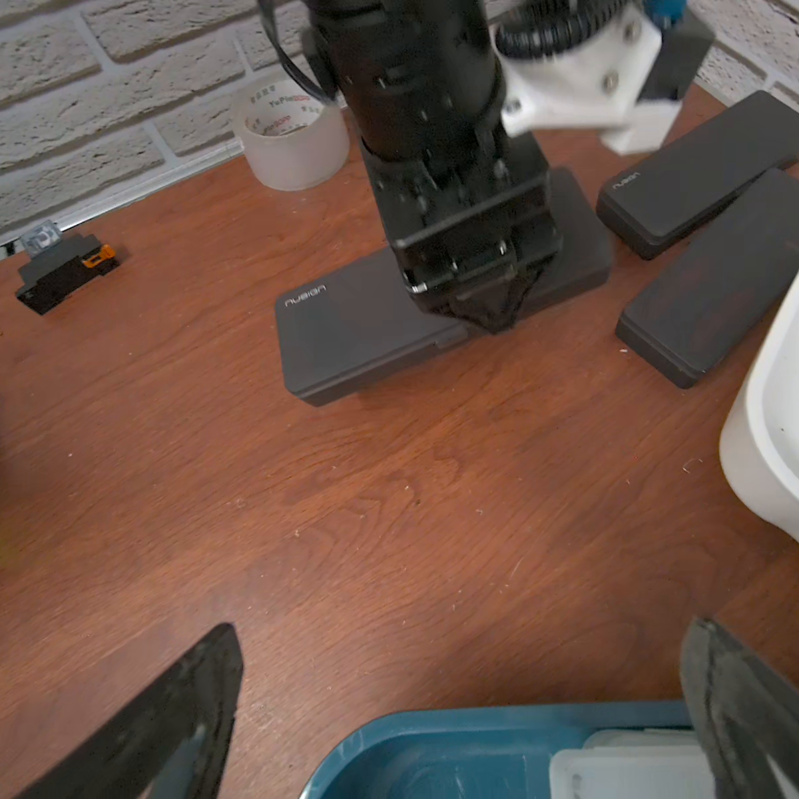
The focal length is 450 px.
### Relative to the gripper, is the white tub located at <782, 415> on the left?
No

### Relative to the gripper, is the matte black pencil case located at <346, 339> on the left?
Yes

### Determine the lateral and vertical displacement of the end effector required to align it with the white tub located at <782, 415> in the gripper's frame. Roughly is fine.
Right by 0.21 metres, then down by 0.06 metres

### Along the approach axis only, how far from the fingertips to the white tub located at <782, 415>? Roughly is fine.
Approx. 0.20 metres

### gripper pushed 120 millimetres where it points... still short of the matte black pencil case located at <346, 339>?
Yes

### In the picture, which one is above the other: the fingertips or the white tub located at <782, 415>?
The white tub located at <782, 415>

